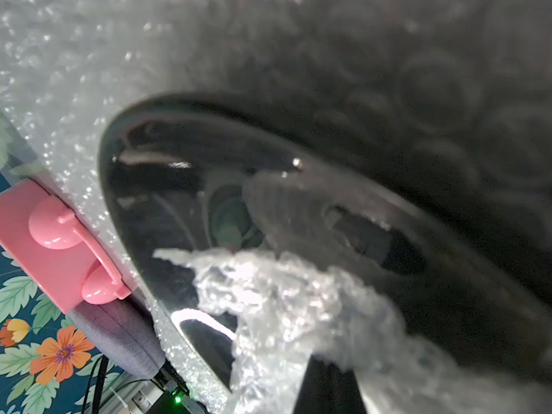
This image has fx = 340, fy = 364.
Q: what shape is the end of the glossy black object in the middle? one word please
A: rounded
Q: is the pink alarm clock at pixel (54, 241) more right than the gripper fingers
Answer yes or no.
A: No.
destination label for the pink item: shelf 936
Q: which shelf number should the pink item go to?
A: shelf 936
Q: What advance is still needed to bring the fingertips level with the pink alarm clock at pixel (54, 241)?
A: 138 mm ahead.
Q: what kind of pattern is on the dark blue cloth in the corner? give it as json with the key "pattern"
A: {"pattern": "floral"}
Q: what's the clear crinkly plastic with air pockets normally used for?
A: protecting fragile items
